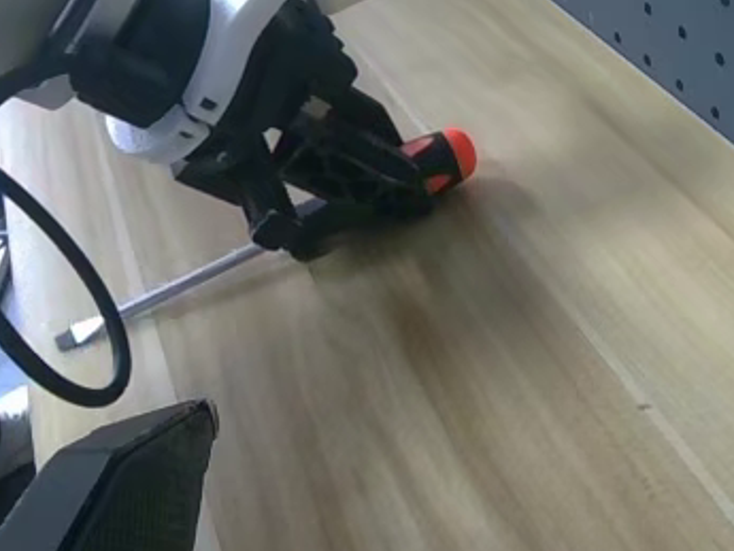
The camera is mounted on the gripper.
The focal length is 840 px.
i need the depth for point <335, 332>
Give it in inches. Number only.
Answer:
12.0
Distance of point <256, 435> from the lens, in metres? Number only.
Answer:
0.280
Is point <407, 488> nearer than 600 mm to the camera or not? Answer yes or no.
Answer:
Yes
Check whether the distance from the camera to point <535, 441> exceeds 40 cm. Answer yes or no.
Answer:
No
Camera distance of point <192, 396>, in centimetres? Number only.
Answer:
29.9
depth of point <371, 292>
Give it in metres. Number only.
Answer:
0.314
